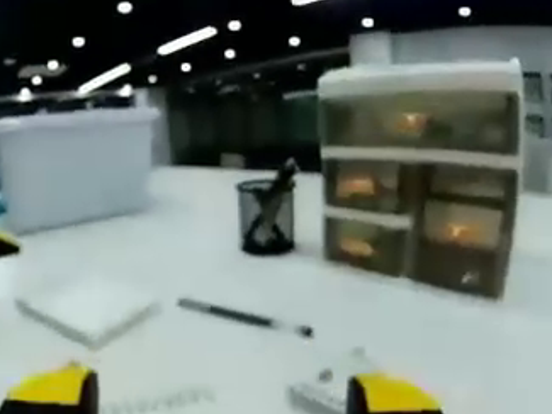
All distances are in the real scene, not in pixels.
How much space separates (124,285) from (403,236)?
294 mm

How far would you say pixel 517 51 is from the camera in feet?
11.413

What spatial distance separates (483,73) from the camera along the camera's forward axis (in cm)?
24.2

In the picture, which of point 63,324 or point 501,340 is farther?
point 63,324

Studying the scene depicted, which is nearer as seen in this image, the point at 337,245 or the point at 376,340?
the point at 376,340

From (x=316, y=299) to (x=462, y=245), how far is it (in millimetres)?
149

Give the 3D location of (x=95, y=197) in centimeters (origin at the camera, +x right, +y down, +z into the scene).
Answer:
(-37.4, -2.0, 68.6)

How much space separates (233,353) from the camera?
0.874ft

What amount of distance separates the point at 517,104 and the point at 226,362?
30.3cm

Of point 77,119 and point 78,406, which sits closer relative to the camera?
point 78,406

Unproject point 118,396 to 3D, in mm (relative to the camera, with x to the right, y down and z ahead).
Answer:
(-109, 137, 214)

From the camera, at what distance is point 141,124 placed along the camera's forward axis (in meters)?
0.715

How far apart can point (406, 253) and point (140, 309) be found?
10.40 inches

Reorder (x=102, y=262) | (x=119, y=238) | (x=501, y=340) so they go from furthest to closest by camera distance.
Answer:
(x=119, y=238) > (x=102, y=262) > (x=501, y=340)

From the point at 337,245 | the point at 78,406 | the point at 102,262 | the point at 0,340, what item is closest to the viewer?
the point at 78,406

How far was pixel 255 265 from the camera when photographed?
1.402 ft

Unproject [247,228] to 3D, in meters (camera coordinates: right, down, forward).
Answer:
(-0.036, 0.026, 0.445)

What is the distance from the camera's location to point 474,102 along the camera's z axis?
10.04 inches

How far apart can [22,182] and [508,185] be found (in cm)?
75.2

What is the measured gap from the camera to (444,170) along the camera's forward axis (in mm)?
293

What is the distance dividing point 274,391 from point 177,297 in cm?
17.3

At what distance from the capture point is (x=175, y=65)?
5485 millimetres

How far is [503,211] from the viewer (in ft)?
0.852
